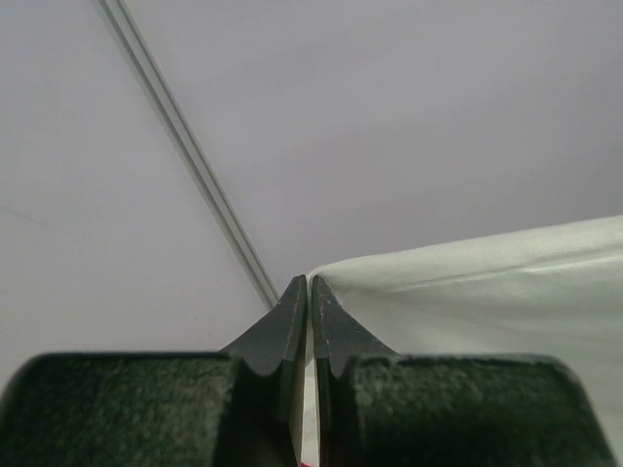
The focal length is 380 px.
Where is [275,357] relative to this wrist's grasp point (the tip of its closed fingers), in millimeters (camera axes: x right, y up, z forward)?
(-5, -5, -77)

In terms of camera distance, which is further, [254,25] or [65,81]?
[254,25]

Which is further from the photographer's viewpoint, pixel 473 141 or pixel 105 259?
pixel 473 141

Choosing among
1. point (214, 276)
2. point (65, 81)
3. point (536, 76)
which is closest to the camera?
point (65, 81)

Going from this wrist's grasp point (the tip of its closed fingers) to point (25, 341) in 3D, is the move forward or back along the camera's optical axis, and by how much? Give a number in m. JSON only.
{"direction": "forward", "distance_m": 0.232}

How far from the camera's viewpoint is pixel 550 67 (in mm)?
534

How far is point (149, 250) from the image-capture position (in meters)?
0.568

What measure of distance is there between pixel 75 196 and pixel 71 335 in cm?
16.7

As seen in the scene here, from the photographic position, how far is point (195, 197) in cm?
70.2

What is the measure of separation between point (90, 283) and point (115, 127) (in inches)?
9.01

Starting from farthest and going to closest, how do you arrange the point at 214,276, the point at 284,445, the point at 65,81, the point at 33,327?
1. the point at 214,276
2. the point at 65,81
3. the point at 33,327
4. the point at 284,445

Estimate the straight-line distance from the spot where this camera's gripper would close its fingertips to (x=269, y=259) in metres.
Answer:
0.695

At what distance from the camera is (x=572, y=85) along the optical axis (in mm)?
543

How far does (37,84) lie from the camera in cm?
44.0

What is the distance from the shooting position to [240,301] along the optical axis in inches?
31.15

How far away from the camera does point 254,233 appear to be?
0.799m

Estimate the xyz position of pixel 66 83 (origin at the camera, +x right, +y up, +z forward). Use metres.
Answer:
(-0.312, 0.198, 0.477)

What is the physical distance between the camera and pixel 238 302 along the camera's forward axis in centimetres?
77.8

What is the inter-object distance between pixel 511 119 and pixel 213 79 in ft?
1.553

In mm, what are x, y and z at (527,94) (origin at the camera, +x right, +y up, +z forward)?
(317, 214, 559)

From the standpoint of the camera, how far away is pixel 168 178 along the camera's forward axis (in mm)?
641

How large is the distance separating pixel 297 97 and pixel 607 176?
52.0cm

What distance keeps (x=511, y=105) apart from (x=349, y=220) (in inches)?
12.97

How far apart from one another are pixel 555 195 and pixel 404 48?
1.178 feet

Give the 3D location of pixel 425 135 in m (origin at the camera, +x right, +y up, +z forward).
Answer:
(0.184, 0.169, 0.620)

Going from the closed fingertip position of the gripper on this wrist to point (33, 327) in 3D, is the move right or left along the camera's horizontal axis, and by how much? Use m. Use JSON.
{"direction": "left", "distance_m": 0.288}

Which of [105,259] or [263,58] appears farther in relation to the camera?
[263,58]
